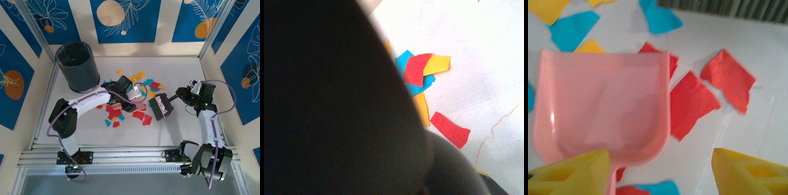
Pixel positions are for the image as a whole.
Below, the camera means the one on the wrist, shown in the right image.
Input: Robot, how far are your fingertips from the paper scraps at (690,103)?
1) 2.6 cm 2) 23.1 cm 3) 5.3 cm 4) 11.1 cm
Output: 4
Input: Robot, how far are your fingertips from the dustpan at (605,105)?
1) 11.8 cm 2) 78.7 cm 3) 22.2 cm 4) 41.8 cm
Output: 1
